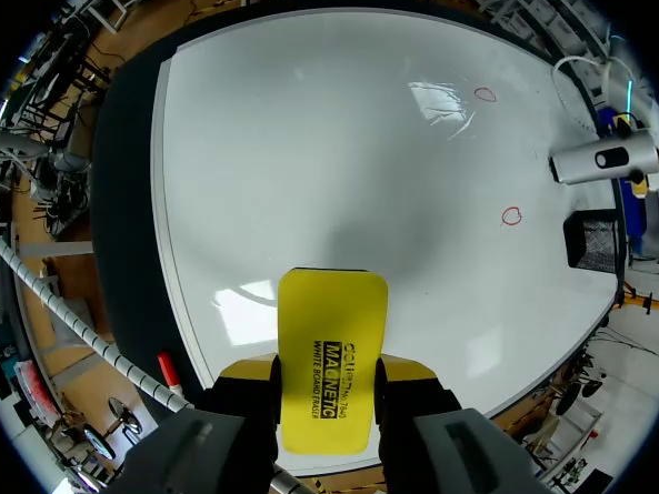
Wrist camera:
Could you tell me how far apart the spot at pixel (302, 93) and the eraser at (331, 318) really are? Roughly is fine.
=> 199 millimeters
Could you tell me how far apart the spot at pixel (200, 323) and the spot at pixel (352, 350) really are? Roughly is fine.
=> 161 millimeters
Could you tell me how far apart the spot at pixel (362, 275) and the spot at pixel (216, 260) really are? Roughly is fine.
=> 143 millimeters
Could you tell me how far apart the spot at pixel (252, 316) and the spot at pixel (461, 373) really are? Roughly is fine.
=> 226 millimeters
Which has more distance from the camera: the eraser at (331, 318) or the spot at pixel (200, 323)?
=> the spot at pixel (200, 323)
